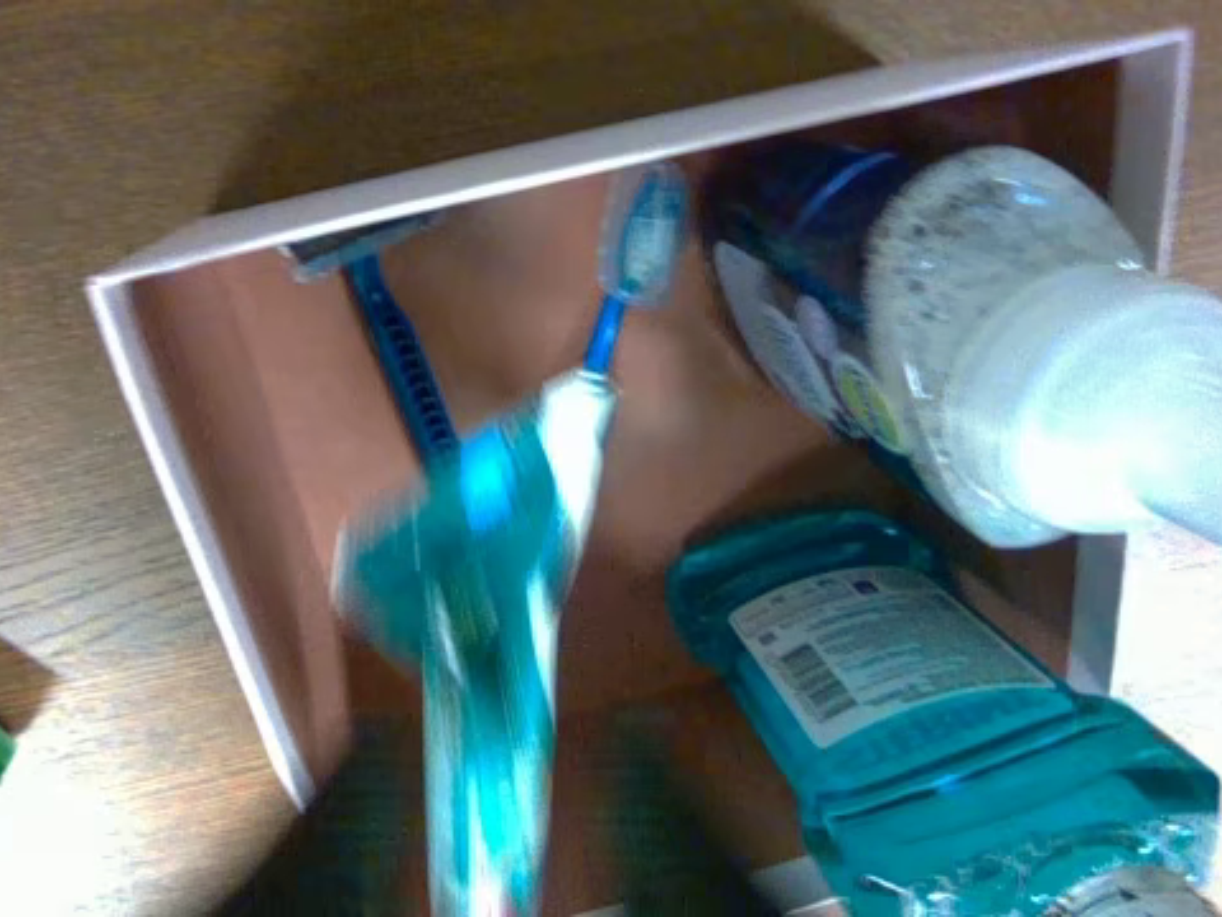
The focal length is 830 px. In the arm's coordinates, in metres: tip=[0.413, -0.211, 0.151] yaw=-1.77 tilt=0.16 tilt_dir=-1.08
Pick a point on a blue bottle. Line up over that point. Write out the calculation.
Blue bottle: at (1001, 801)
Spot straight below the gripper: (432, 388)
Offset right in the image ~ 0.113 m
Offset up in the image ~ -0.061 m
Image right, in the arm's axes = (cos(yaw), sin(yaw)) = (cos(-1.77), sin(-1.77)) = (-0.198, -0.980)
Image up, in the arm's axes = (-sin(yaw), cos(yaw)) = (0.980, -0.198)
Move = offset right * image right + offset up * image up = 0.113 * (-0.198, -0.980) + (-0.061) * (0.980, -0.198) = (-0.082, -0.099) m
Goal = tip + move = (0.413, -0.211) + (-0.082, -0.099) = (0.331, -0.310) m
Length of the move = sqrt((-0.082)**2 + (-0.099)**2) = 0.129 m
Already lined up (within 0.02 m)? 0.129 >= 0.02, so no
